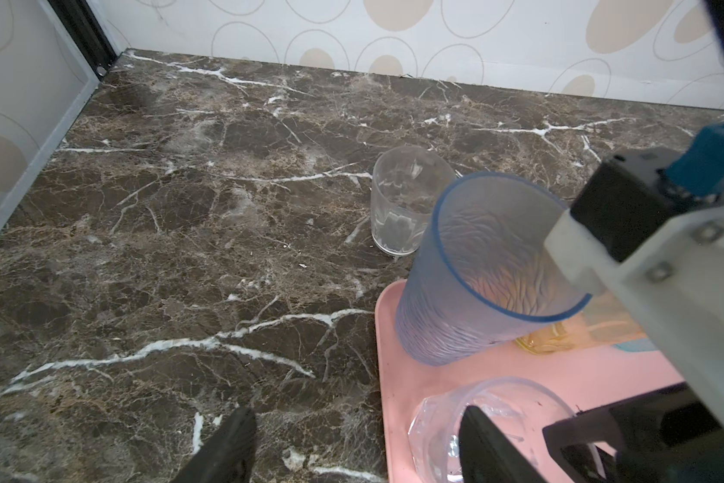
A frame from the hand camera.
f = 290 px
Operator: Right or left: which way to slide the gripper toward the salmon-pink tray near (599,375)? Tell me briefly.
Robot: Easy: right.
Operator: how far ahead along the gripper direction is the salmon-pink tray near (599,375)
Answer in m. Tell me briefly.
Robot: Roughly 0.12 metres ahead of the tips.
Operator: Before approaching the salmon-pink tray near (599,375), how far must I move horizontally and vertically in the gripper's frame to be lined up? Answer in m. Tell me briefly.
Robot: Go 0.22 metres right and 0.12 metres down.
